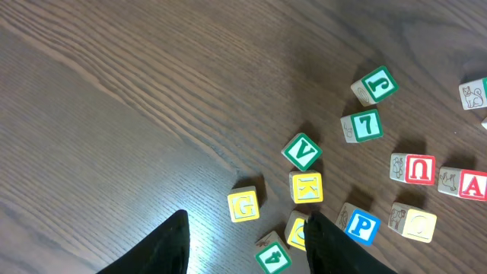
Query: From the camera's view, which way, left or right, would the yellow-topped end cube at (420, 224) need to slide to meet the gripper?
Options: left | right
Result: left
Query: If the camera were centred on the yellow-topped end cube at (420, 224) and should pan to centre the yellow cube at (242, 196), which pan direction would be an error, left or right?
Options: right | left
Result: right
